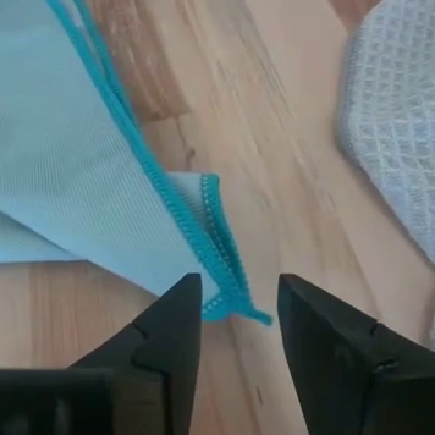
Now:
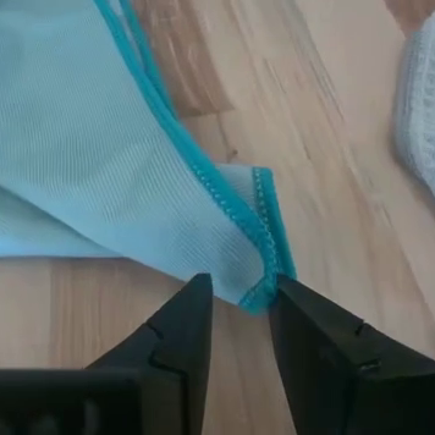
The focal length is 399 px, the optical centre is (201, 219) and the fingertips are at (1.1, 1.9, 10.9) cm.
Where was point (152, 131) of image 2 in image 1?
[115, 141]
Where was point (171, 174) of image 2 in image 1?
[131, 182]
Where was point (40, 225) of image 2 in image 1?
[15, 235]
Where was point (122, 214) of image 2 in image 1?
[90, 222]
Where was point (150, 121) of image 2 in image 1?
[113, 131]
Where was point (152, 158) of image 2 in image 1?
[114, 168]
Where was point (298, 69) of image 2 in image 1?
[249, 68]
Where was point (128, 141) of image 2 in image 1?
[94, 152]
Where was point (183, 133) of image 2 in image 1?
[142, 143]
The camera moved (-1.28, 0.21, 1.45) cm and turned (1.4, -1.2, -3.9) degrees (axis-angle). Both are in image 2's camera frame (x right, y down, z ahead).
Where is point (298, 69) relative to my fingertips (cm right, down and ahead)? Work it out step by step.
Same point in image 1: (249, 68)
Lens distortion: small
Without the rotation = (249, 68) rotated by (-1.4, 1.2, 3.9) degrees = (267, 82)
Parallax in x = 267 - 298 = -31 px
Pixels from centre = 267 - 201 = 66 px
Depth = (focal length * move right - pixels from centre * move ahead) / parallax = (399 * (-1.28) - 66 * 1.45) / (-31) = (-510.72 - 95.7) / (-31) = -606.42 / (-31) = 19.6 cm
Right of the camera = (x - centre x) * depth / focal length = (298 - 201) * 19.6 / 399 = 4.8 cm
Down from the camera = (y - centre y) * depth / focal length = (69 - 219) * 19.6 / 399 = -7.4 cm
Offset = (right, down, depth) - fingertips = (4.8, -7.4, 19.6) - (1.1, 1.9, 10.9) = (3.7, -9.3, 8.7) cm
Between the fingers? no
